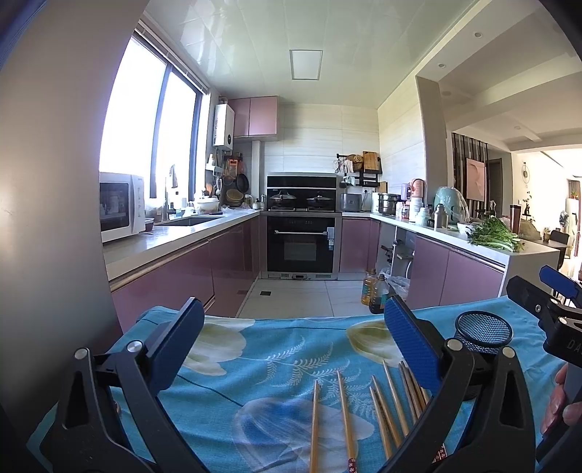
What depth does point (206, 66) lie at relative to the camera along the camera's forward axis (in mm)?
1647

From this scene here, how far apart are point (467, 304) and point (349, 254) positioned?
217.6 centimetres

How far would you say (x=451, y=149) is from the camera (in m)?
2.853

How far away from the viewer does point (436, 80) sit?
1475mm

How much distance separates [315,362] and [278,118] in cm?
297.5

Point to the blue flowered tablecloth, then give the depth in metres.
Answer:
(273, 346), 0.322 metres

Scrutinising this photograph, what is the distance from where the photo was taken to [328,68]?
181.2cm

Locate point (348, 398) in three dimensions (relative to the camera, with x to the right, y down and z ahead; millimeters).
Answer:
(69, 203, 218)

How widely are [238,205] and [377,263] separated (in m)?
1.815

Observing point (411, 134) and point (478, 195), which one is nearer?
point (411, 134)

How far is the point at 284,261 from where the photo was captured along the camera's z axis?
2.586 meters

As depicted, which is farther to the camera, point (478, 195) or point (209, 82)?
point (478, 195)

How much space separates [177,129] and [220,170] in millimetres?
774

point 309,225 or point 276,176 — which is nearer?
point 309,225

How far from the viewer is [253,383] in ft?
0.799

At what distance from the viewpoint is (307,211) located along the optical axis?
8.318 ft

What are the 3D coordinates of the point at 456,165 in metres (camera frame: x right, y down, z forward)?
(2.750, -1.174, 2.903)

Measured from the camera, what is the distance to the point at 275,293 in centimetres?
222.2
